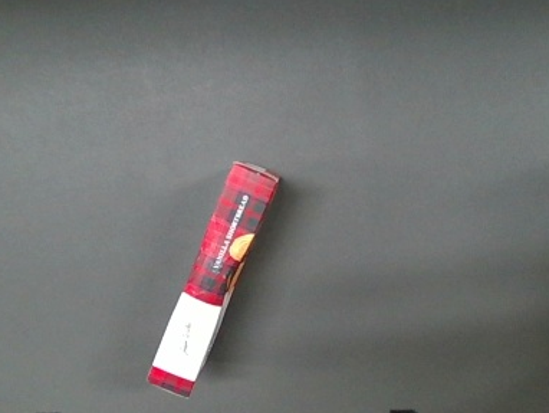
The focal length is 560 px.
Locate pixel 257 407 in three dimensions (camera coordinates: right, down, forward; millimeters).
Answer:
(-17, 208, 563)

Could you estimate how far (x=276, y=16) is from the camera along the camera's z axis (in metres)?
0.533

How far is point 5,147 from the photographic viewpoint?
546mm

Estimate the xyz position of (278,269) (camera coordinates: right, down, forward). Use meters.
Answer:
(0.003, 0.063, 0.553)

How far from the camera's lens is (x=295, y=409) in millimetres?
564

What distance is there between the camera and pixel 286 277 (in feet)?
1.813

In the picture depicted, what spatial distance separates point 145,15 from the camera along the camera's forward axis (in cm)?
53.5

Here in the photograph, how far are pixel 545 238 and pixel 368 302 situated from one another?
0.183 meters

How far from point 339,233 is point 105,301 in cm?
24.6

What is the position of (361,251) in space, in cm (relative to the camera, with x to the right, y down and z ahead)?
(8.5, 4.4, 54.9)

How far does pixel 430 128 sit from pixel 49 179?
1.228 ft

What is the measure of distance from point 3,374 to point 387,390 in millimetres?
399

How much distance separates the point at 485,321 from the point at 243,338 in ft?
0.794

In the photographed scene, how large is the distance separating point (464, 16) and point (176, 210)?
32.9 centimetres

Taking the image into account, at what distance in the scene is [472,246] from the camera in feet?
1.794

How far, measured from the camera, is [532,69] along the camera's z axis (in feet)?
1.757

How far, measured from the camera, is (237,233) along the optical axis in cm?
47.6

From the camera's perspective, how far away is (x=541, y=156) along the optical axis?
541 mm
